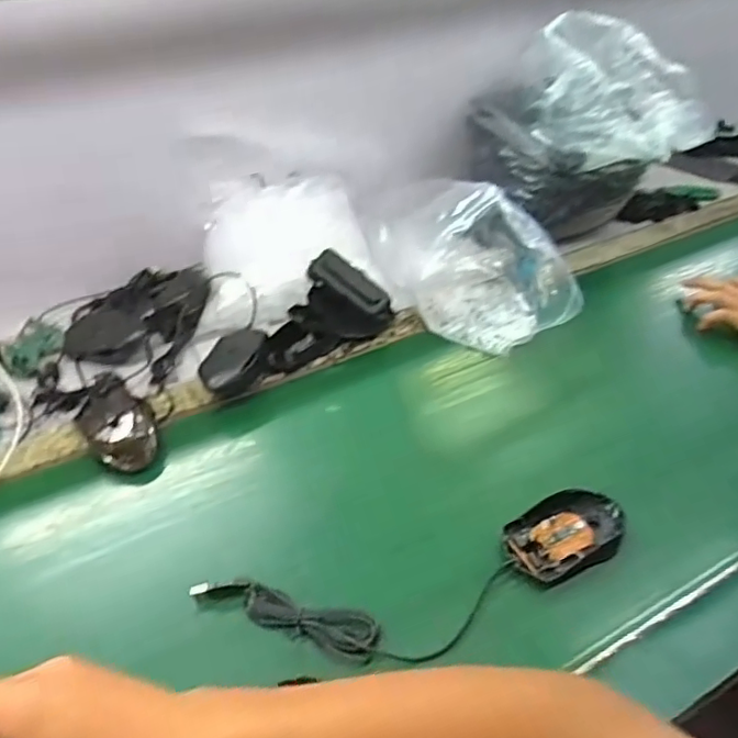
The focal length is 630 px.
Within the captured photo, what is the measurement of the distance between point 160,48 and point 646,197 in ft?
2.894

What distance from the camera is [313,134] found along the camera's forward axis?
1300mm

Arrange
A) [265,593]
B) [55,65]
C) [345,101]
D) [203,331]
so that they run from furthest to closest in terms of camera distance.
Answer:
[345,101] > [55,65] > [203,331] > [265,593]

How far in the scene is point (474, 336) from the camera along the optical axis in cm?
76.4

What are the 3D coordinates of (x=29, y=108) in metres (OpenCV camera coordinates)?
(-0.556, -0.427, 1.005)

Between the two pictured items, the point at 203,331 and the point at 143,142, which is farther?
the point at 143,142

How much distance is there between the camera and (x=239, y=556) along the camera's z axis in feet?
2.145

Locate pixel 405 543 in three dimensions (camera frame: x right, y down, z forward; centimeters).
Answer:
(4.0, 19.2, 70.4)

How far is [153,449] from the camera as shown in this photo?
0.617 meters

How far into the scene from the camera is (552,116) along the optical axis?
2.693 ft

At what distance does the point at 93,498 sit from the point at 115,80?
81.6cm

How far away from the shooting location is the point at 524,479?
0.876m

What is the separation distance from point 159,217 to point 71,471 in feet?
2.362

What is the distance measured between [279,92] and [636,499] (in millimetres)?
994

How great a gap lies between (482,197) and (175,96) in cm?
75.7

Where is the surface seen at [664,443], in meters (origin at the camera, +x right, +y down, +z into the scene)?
(0.354, 0.088, 0.760)

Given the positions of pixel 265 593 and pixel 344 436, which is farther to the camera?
pixel 344 436

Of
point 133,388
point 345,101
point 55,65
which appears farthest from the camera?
point 345,101

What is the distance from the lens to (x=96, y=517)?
1.915 ft

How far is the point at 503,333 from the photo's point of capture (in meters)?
0.766

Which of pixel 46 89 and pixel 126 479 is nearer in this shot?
pixel 126 479

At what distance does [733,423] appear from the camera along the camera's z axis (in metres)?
0.699

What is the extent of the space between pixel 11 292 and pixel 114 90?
0.398m
